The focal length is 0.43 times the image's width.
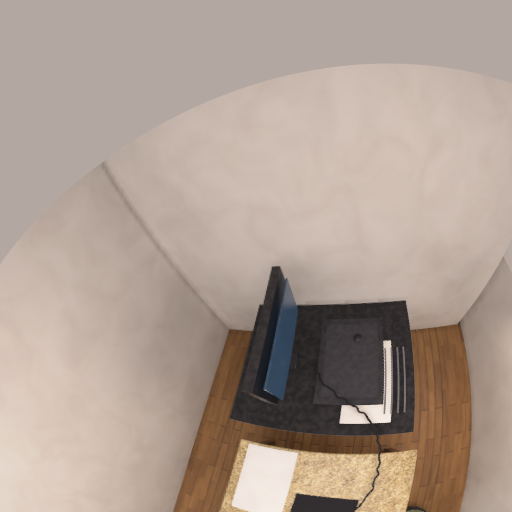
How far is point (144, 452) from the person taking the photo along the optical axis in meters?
1.262

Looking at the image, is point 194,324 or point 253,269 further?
point 194,324

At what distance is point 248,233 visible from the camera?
5.098ft

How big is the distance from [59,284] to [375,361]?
2372mm

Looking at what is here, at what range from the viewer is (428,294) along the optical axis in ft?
5.158

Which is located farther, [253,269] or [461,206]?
[253,269]

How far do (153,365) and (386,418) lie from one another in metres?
1.999

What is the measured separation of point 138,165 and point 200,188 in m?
0.504

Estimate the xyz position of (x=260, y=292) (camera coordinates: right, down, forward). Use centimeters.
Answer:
(4.4, 35.3, 209.3)

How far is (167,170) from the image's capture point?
128.4 centimetres

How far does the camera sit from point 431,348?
180.5cm

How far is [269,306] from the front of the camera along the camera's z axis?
1245mm

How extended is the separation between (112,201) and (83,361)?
1227 millimetres

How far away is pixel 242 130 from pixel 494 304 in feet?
8.529

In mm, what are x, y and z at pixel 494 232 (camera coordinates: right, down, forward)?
(1785, -176, 918)

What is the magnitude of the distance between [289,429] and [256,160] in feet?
6.200

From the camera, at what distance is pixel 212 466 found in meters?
1.638

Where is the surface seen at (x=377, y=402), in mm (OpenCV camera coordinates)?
(914, 1102, 1204)

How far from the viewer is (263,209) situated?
136.9cm

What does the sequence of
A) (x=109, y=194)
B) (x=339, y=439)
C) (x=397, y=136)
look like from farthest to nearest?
1. (x=339, y=439)
2. (x=109, y=194)
3. (x=397, y=136)

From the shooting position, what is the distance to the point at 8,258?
2.176 feet

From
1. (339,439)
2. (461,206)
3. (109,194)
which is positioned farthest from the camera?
(339,439)
